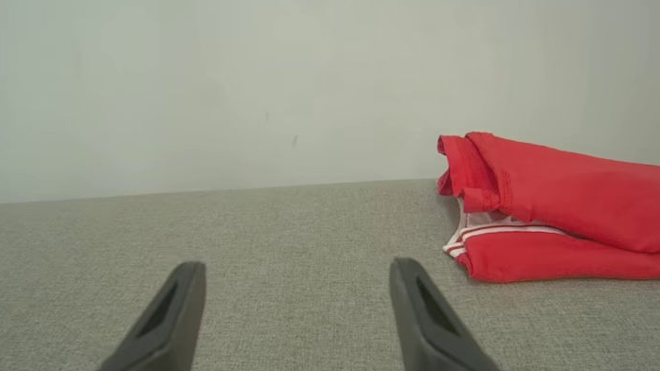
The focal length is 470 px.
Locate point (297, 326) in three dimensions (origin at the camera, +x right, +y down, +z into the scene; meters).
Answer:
(-0.018, 0.080, 0.258)

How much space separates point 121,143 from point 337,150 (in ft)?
0.94

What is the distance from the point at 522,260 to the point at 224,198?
0.27 meters

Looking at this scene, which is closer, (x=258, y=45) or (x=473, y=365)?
(x=473, y=365)

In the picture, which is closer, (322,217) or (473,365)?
(473,365)

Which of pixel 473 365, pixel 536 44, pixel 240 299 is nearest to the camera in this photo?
pixel 473 365

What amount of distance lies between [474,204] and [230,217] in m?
0.20

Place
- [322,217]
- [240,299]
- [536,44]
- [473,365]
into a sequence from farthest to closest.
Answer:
[536,44]
[322,217]
[240,299]
[473,365]

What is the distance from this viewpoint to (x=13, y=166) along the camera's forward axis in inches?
25.04

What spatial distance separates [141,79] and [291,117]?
19.2 centimetres

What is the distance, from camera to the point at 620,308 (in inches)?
10.14

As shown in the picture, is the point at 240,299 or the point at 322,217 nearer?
the point at 240,299

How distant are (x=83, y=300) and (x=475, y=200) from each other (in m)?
0.26

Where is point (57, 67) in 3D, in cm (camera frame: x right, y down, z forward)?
(-34.2, -14.8, 58.1)

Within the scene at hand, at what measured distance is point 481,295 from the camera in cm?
27.4

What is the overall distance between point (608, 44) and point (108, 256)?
552 mm

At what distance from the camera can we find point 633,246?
0.29 m

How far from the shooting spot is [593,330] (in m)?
0.24

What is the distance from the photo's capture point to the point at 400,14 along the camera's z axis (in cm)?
53.7

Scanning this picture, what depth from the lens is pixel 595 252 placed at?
28.7 cm

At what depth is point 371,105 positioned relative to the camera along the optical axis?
0.58 metres

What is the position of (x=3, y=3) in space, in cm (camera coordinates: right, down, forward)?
(-39.4, -22.0, 55.5)

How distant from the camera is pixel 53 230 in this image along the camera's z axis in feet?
1.29
